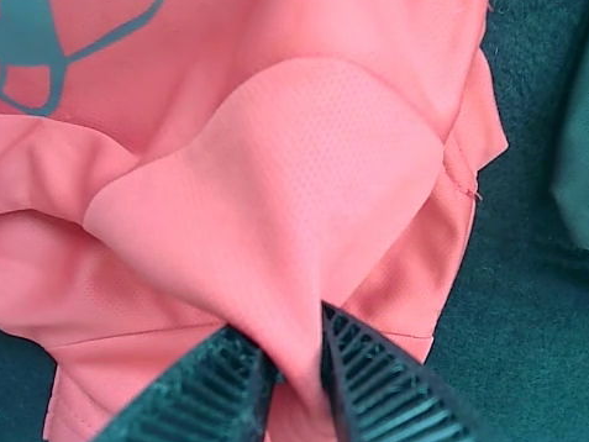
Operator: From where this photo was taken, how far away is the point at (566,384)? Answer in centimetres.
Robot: It's about 21.7 centimetres away.
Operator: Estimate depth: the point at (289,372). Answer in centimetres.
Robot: Estimated at 11.7 centimetres.
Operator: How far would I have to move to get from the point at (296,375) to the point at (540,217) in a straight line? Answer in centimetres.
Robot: Approximately 13.6 centimetres.
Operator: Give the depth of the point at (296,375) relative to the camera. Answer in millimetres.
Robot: 117 millimetres from the camera.
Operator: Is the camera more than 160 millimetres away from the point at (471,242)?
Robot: Yep
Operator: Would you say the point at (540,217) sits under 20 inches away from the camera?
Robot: Yep
